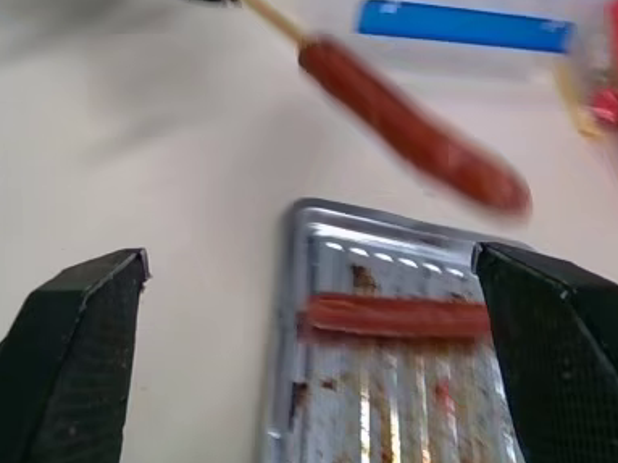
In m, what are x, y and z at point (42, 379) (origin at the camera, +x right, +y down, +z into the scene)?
(-0.026, 0.014, 0.061)

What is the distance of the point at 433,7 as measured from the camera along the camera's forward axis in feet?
1.306

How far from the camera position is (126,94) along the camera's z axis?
1.129ft

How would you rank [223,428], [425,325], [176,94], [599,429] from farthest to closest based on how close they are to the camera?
[176,94]
[425,325]
[223,428]
[599,429]

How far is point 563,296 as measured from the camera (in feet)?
0.242

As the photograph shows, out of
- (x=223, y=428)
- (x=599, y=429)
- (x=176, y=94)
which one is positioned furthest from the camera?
(x=176, y=94)

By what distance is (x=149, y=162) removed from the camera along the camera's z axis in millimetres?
318

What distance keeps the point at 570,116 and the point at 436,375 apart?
0.256m

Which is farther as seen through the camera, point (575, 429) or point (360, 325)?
point (360, 325)

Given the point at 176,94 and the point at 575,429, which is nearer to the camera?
the point at 575,429

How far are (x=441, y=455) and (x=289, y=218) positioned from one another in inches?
4.93

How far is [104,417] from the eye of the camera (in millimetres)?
75

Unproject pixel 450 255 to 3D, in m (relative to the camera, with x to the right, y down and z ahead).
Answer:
(0.070, 0.012, 0.322)

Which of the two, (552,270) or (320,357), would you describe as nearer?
(552,270)

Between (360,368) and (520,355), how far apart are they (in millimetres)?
189

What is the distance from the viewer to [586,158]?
1.379 feet

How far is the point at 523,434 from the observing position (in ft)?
0.277

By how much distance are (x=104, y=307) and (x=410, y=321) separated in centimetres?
21.8

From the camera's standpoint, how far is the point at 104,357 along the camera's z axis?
76 millimetres

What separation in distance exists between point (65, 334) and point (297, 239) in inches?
9.25

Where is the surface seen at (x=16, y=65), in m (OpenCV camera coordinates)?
(-0.161, -0.091, 0.339)

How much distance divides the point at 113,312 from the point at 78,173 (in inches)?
9.47

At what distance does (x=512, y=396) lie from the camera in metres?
0.089
